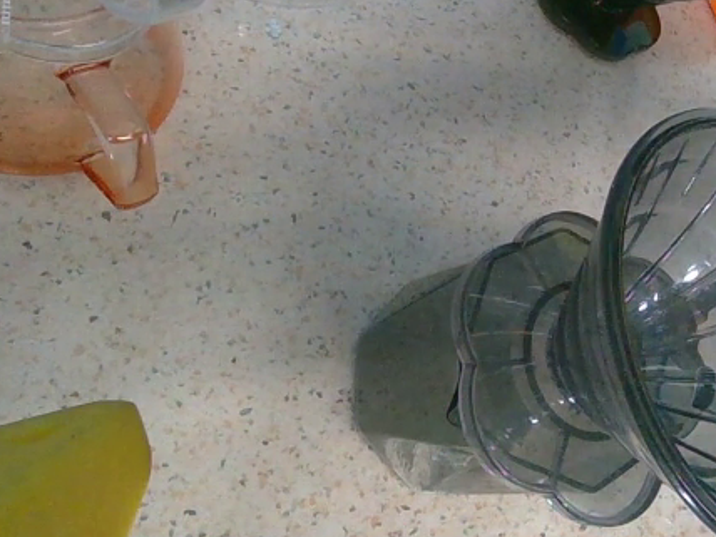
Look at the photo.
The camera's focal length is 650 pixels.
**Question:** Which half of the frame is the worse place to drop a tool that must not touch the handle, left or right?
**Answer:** left

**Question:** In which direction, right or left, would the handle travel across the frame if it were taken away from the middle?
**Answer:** left

